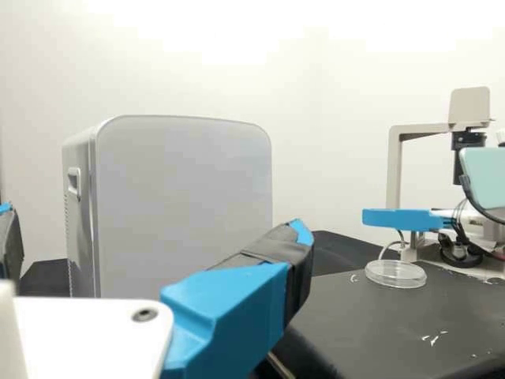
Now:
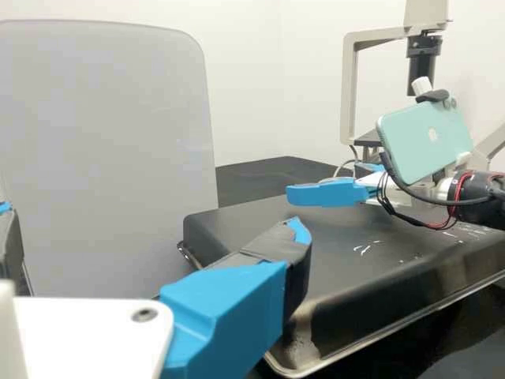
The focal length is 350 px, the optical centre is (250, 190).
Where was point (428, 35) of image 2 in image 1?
[473, 131]
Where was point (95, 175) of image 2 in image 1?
[170, 245]
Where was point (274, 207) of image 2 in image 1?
[329, 286]
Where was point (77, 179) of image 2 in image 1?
[155, 248]
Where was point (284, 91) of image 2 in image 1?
[322, 170]
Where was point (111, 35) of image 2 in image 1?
[199, 126]
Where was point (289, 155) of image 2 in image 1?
[325, 230]
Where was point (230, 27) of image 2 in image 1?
[275, 112]
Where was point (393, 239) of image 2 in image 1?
[460, 330]
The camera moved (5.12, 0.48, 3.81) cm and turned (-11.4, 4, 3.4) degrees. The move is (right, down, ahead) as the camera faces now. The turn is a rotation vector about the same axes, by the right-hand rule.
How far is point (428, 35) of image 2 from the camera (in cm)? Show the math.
In image 1: (473, 131)
Lens distortion: too large to triangulate
Depth by eye ≈ 67.4 cm
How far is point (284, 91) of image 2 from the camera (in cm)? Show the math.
In image 1: (322, 170)
Lens distortion: small
Corrected for the turn = (322, 170) rotated by (11.4, -4, -3.4) degrees = (295, 95)
Parallax in x = 295 - 284 = 11 px
Pixels from centre = 295 - 250 = 45 px
Depth = (focal length · move right - pixels from centre · move ahead) / parallax = (350 · 5.12 - 45 · 3.81) / 11 = (1792 - 171.45) / 11 = 1620.55 / 11 = 147.3 cm
